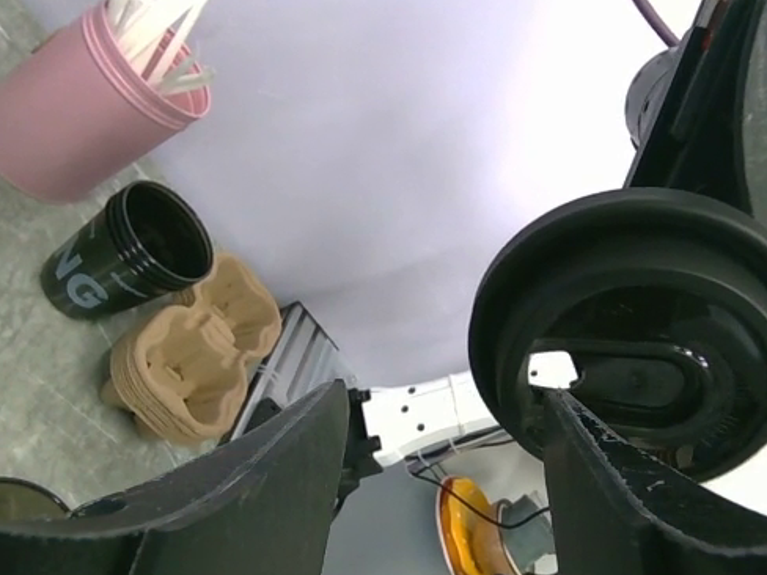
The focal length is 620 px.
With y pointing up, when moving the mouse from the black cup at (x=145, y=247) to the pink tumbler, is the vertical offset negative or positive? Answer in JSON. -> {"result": "positive"}
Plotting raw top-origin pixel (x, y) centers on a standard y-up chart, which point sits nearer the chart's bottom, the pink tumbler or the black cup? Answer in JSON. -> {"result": "the pink tumbler"}
